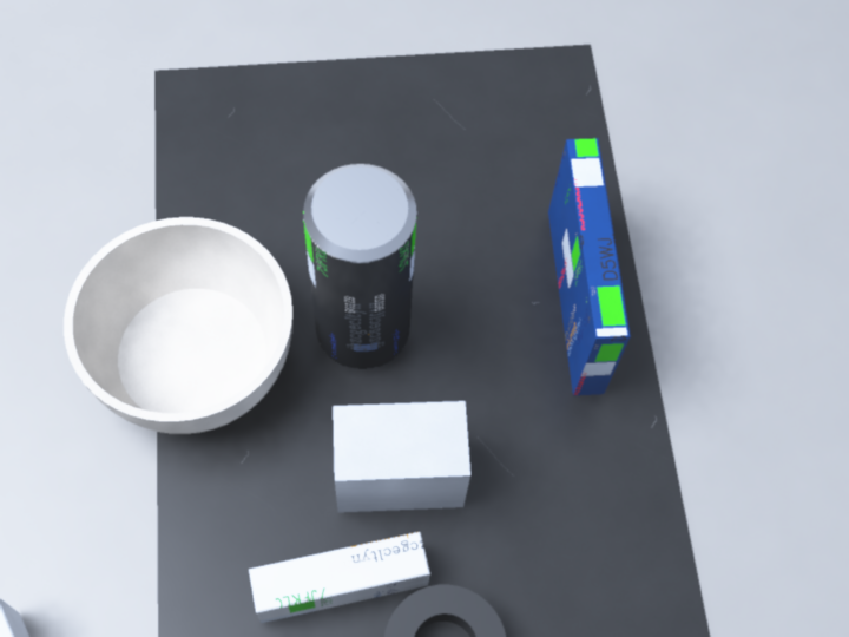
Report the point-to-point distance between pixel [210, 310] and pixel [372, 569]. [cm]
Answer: 18.1 cm
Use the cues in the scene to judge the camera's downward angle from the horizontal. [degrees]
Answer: 64°
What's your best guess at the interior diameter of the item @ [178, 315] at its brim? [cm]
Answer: 10.9 cm
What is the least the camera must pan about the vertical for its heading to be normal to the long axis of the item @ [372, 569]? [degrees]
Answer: 13°
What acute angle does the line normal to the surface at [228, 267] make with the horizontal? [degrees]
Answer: 19°
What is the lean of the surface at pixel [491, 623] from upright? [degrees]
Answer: 90°
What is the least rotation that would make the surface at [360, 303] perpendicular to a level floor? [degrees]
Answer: 0°
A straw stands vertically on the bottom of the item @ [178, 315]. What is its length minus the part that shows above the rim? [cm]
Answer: 5.0 cm
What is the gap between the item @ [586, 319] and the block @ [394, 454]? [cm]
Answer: 6.9 cm
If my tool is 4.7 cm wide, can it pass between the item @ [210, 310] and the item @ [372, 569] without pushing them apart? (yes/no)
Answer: Yes
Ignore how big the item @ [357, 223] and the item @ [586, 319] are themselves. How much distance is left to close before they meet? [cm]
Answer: 8.8 cm
